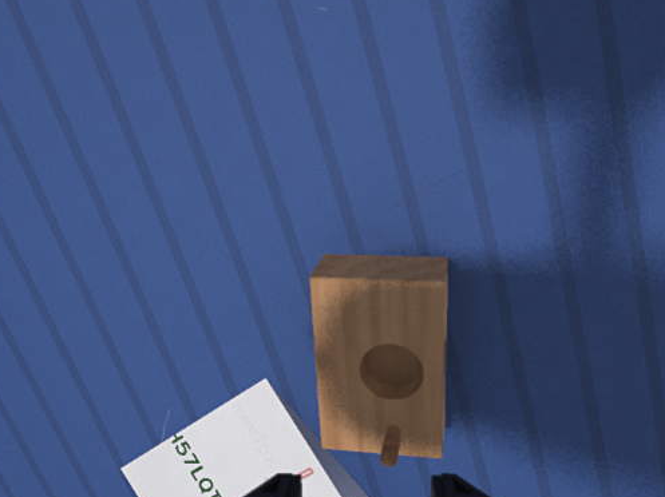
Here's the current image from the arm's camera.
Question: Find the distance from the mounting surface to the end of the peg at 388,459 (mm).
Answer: 13

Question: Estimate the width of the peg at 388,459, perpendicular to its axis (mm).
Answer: 5

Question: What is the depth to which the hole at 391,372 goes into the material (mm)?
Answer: 8

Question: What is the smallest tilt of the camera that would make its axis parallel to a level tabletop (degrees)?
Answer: 66

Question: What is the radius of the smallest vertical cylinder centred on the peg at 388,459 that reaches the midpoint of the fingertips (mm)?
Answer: 34

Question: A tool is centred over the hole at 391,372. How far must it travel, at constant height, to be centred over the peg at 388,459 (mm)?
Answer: 22

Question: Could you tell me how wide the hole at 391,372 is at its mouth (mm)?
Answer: 20

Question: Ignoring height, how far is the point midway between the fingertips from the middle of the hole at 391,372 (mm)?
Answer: 12

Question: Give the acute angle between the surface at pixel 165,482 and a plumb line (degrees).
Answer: 75

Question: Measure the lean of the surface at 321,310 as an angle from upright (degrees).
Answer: 90

